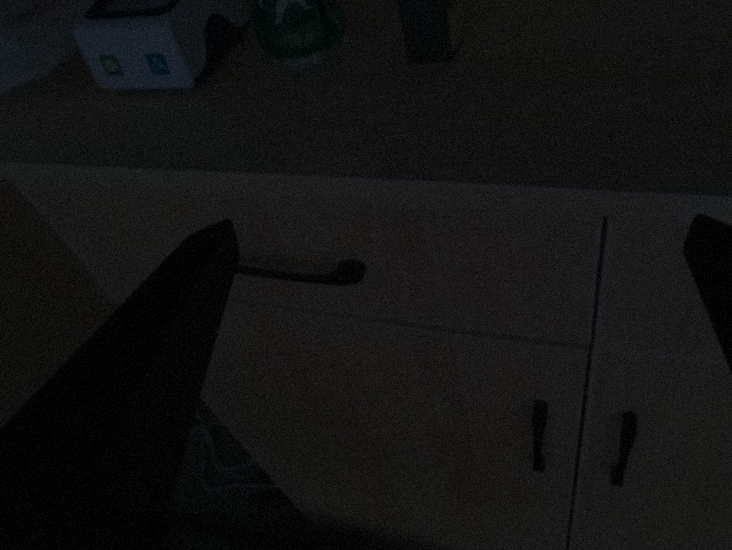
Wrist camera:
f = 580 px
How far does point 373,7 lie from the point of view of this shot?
50.5 cm
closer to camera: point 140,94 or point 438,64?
Point 438,64
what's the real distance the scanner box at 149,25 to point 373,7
18.5 cm
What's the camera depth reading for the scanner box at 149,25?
44.4 cm
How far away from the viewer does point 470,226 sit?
35.7 cm
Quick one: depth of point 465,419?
54.3 cm
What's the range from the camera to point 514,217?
34.3 cm
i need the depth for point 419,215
36.3 cm
